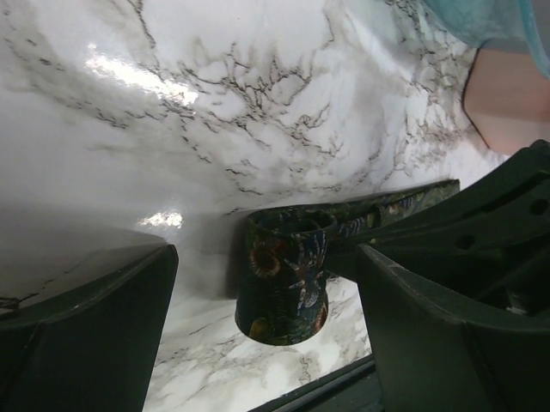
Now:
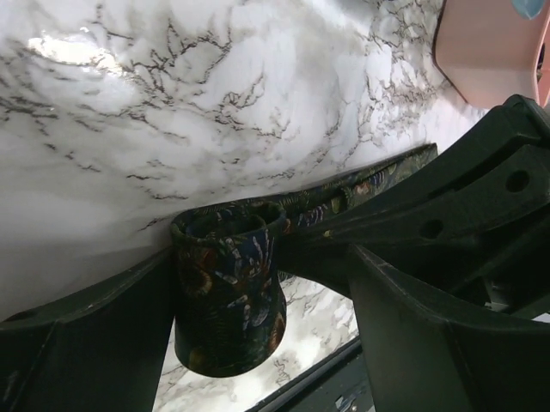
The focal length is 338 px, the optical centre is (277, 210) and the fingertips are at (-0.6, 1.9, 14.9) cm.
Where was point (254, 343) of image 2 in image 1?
[304, 321]
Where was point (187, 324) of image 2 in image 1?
[254, 299]
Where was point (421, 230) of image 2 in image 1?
[456, 242]
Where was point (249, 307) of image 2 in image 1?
[305, 291]
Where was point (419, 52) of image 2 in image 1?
[451, 99]
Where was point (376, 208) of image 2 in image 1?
[417, 223]
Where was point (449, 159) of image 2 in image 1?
[481, 187]
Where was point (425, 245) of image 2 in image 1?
[459, 254]
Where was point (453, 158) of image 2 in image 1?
[484, 187]
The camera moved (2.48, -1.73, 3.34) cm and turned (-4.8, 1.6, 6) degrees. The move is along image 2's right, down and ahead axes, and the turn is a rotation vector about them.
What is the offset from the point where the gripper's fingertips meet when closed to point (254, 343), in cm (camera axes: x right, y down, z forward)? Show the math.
In image 1: (304, 321)
Lens distortion: small
With the camera's turn undone = (304, 321) rotated by (4.8, -1.6, -6) degrees = (304, 287)
Shift in y = 287 − 343 = -56 px
Pixels from centre = 287 − 210 = 77 px
Depth = (focal length × move down − pixels from centre × move ahead) ÷ shift = (338 × (-1.73) − 77 × 3.34) ÷ (-56) = (-584.74 − 257.18) ÷ (-56) = -841.92 ÷ (-56) = 15.0 cm
Right of the camera = (x − centre x) × depth ÷ focal length = (254 − 277) × 15.0 ÷ 338 = -1.0 cm
Down from the camera = (y − centre y) × depth ÷ focal length = (343 − 210) × 15.0 ÷ 338 = 5.9 cm
From the fingertips = (right, down, depth) − fingertips = (-1.0, 5.9, 15.0) − (-0.6, 1.9, 14.9) = (-0.4, 4.0, 0.1) cm
Between the fingers? no
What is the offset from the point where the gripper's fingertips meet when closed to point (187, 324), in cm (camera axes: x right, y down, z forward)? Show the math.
In image 1: (254, 299)
Lens distortion: small
With the camera's turn undone = (254, 299) rotated by (4.8, -1.6, -6) degrees = (253, 272)
Shift in x = 253 − 187 = 66 px
Pixels from centre = 253 − 277 = -24 px
Depth = (focal length × move right − pixels from centre × move ahead) ÷ shift = (338 × 2.48 − (-24) × 3.34) ÷ 66 = (838.24 − (-80.16)) ÷ 66 = 918.4 ÷ 66 = 13.9 cm
Right of the camera = (x − centre x) × depth ÷ focal length = (187 − 277) × 13.9 ÷ 338 = -3.7 cm
Down from the camera = (y − centre y) × depth ÷ focal length = (324 − 210) × 13.9 ÷ 338 = 4.7 cm
From the fingertips = (right, down, depth) − fingertips = (-3.7, 4.7, 13.9) − (-0.6, 1.9, 14.9) = (-3.1, 2.8, -1.0) cm
Between the fingers? maybe
